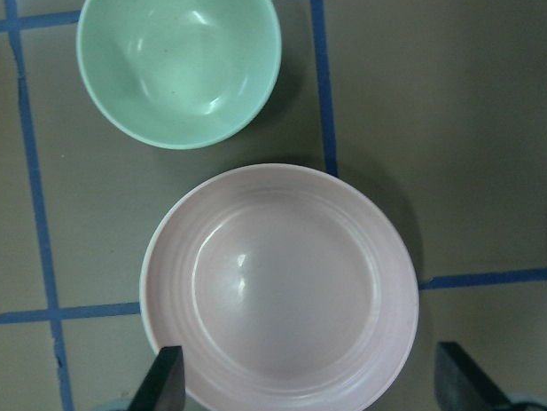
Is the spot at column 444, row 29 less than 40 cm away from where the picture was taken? yep
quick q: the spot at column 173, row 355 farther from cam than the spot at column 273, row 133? nope
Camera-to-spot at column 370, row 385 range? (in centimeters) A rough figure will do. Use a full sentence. From the lens, the spot at column 370, row 385 is about 30 cm away.
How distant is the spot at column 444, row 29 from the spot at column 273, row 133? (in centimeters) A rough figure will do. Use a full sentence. The spot at column 444, row 29 lies at a distance from the spot at column 273, row 133 of about 15 cm.
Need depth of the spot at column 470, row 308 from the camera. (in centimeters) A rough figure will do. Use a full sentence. Relative to the camera, the spot at column 470, row 308 sits at a depth of 32 cm.
